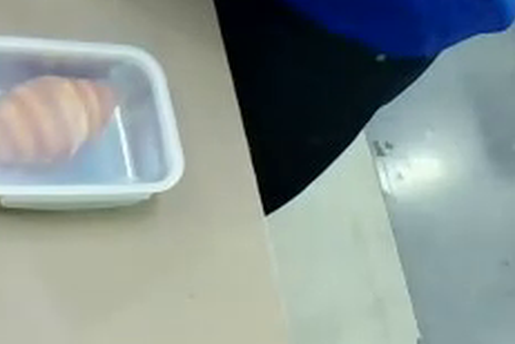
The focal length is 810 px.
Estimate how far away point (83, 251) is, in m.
0.651
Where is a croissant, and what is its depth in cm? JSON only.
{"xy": [47, 117], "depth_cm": 63.7}
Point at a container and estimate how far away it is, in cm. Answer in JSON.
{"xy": [128, 161], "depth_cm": 69.3}
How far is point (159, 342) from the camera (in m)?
0.649
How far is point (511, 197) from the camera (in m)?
2.444
